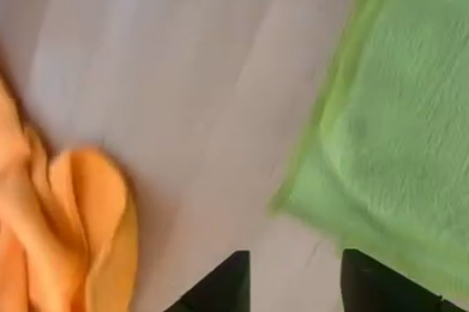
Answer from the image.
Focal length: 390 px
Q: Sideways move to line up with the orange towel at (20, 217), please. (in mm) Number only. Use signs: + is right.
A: -151
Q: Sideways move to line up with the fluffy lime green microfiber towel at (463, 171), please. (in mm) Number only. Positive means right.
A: 72
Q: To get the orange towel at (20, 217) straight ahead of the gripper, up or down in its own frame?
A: down
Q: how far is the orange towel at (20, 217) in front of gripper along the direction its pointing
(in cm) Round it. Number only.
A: 12
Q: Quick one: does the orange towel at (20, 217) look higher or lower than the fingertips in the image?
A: higher
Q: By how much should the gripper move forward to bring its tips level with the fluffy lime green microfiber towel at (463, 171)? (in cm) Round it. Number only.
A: 5
